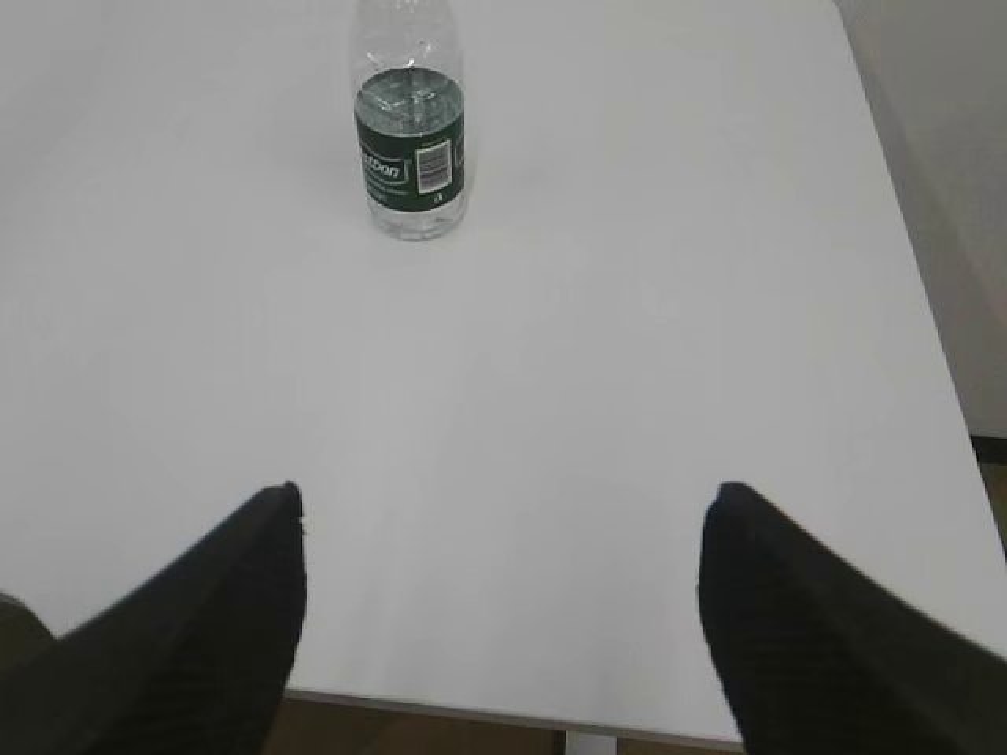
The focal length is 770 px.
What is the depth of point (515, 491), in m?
0.38
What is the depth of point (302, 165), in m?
0.51
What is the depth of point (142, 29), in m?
0.59
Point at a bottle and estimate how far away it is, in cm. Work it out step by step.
Pixel: (403, 46)
Edges: (356, 121), (463, 117)
Apparent span = sqrt((463 - 356)**2 + (121 - 117)**2) = 107 px
Actual span ~ 5.7 cm
Depth = focal length * actual span / apparent span = 770 * 5.7 / 107 = 41.0 cm
